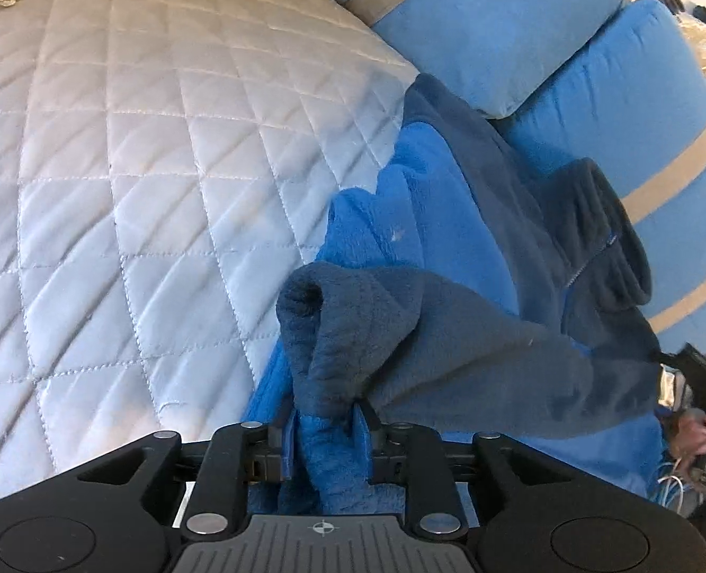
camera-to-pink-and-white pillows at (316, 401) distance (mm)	not in this picture
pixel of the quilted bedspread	(87, 198)
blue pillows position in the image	(563, 50)
